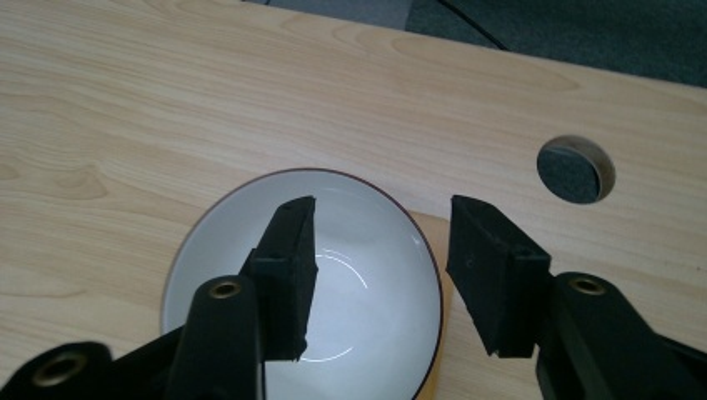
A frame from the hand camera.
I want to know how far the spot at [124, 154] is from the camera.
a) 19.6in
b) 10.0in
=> b) 10.0in
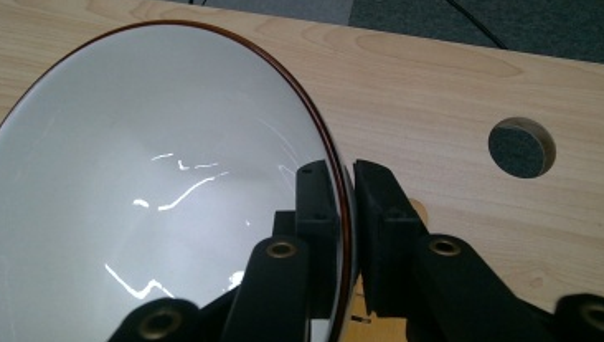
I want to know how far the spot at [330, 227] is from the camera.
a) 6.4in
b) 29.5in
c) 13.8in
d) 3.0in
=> d) 3.0in
